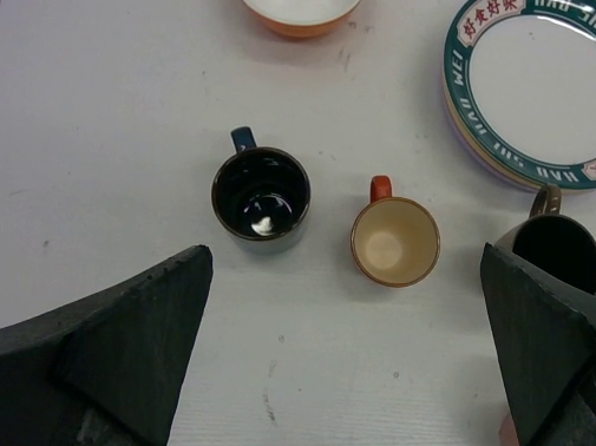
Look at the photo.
Question: Knock the orange mug at (397, 241) into the dark blue mug at (261, 192): which way does the dark blue mug at (261, 192) go on camera, right or left?
Answer: left

Question: If crop_x is updated from the dark blue mug at (261, 192)'s center x to the orange mug at (397, 241)'s center x, does the crop move toward the right or left?
Answer: right

